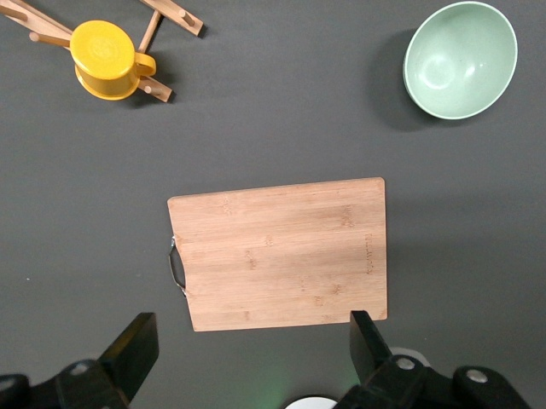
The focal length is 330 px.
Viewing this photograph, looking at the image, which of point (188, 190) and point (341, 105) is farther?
point (188, 190)

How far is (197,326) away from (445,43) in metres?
0.575

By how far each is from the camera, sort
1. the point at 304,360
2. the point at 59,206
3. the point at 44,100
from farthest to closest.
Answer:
the point at 304,360 → the point at 59,206 → the point at 44,100

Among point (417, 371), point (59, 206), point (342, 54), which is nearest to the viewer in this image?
point (417, 371)

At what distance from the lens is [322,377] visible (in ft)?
1.959

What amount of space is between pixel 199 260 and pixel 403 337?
373 mm

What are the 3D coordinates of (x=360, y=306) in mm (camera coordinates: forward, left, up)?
(544, -140, -162)

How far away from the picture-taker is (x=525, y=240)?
0.514 metres

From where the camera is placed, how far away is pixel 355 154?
1.608 feet

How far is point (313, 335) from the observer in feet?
1.885

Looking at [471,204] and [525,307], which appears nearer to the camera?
[471,204]

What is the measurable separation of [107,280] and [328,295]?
37.7 cm

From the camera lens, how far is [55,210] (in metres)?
0.535

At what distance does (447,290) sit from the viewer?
54.2cm

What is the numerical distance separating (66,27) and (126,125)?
14.5 centimetres

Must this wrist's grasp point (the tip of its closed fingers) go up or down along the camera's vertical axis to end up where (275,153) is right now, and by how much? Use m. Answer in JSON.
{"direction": "up", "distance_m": 0.144}

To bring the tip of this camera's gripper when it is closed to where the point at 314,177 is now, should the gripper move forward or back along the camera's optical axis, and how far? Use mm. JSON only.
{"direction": "forward", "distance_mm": 337}

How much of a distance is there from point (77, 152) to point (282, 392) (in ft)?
1.787

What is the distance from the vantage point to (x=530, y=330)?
0.554 meters

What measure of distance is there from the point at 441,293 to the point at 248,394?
39.3 cm

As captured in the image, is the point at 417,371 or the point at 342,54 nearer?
the point at 417,371

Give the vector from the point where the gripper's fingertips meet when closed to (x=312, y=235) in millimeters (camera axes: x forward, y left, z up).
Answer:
(350, -68, 20)

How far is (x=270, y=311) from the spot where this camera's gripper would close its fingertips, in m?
0.406

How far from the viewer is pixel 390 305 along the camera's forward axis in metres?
0.553

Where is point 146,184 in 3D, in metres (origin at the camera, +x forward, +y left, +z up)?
(0.517, 0.203, 0.037)

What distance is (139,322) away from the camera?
0.451 feet

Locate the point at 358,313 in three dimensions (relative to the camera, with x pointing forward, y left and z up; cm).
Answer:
(14.5, -3.6, -4.6)
